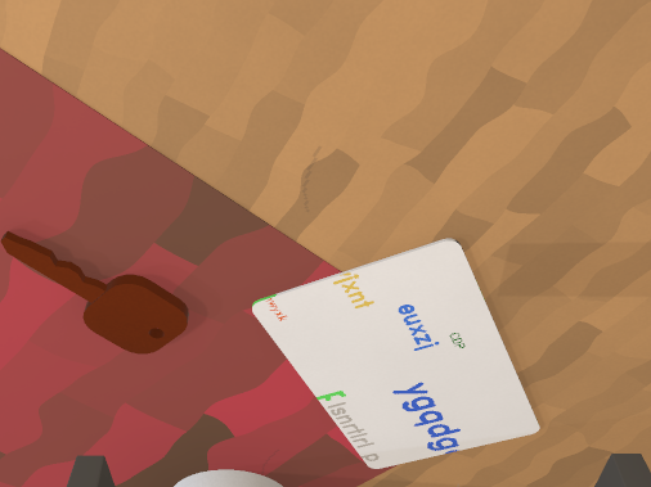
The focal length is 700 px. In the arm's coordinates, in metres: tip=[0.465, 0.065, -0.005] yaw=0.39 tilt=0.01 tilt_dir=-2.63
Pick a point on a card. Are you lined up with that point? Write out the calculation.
Card: pixel (403, 356)
Where the gripper would land: (336, 270)
Offset right in the image ≈ 0.018 m
Offset up in the image ≈ -0.031 m
Image right, in the arm's axes = (cos(yaw), sin(yaw)) = (cos(0.39), sin(0.39)) = (0.925, 0.380)
Image up, in the arm's axes = (-sin(yaw), cos(yaw)) = (-0.380, 0.925)
Move = offset right × image right + offset up × image up = 0.018 × (0.925, 0.380) + (-0.031) × (-0.380, 0.925) = (0.028, -0.022) m
Goal = tip + move = (0.465, 0.065) + (0.028, -0.022) = (0.493, 0.043) m
Distance to move = √(0.028² + (-0.022)²) = 0.036 m
Lined up (within 0.02 m)? 0.036 ≥ 0.02, so no
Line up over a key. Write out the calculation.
Key: pixel (113, 302)
Where the gripper would land: (336, 270)
Offset right in the image ≈ -0.055 m
Offset up in the image ≈ -0.007 m
Image right, in the arm's axes = (cos(yaw), sin(yaw)) = (cos(0.39), sin(0.39)) = (0.925, 0.380)
Image up, in the arm's axes = (-sin(yaw), cos(yaw)) = (-0.380, 0.925)
Move = offset right × image right + offset up × image up = -0.055 × (0.925, 0.380) + (-0.007) × (-0.380, 0.925) = (-0.048, -0.027) m
Goal = tip + move = (0.465, 0.065) + (-0.048, -0.027) = (0.417, 0.038) m
Distance to move = √((-0.048)² + (-0.027)²) = 0.055 m
Lined up to begin with (within 0.02 m)? 0.055 ≥ 0.02, so no
